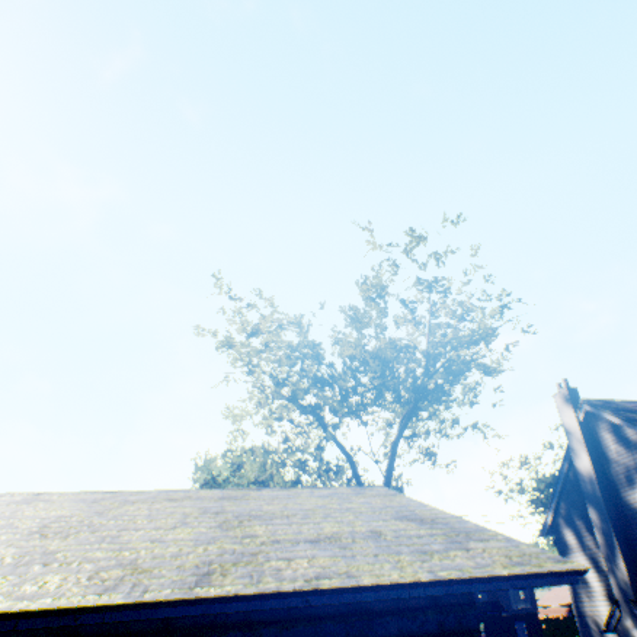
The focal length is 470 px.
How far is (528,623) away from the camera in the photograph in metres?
50.4

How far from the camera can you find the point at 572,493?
1958 cm

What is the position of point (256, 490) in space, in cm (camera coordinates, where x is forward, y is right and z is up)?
(998, -123, -365)

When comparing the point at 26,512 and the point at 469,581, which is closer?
the point at 469,581

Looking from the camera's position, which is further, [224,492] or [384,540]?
[224,492]

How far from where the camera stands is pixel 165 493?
31.5 feet

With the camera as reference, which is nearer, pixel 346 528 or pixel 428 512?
pixel 346 528

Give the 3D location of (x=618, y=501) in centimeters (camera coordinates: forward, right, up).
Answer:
(1698, 1181, -719)

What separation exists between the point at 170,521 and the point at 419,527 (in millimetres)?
3433

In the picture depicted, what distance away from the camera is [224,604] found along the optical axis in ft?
12.4

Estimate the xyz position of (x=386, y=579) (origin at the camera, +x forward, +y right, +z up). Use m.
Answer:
(3.97, 0.61, -2.26)

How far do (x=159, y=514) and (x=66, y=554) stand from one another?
2.36 meters

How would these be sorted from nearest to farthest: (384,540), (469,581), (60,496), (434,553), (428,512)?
(469,581), (434,553), (384,540), (428,512), (60,496)

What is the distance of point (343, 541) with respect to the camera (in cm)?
537

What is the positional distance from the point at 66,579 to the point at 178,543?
1.39 metres

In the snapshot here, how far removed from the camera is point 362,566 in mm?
4375

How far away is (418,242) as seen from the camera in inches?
838

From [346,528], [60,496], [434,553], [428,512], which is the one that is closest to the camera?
[434,553]

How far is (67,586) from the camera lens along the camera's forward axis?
13.1 ft

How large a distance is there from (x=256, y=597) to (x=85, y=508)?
5.27 meters

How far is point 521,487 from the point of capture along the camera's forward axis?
49878mm

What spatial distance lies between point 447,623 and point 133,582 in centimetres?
327

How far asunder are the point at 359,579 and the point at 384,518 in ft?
9.59
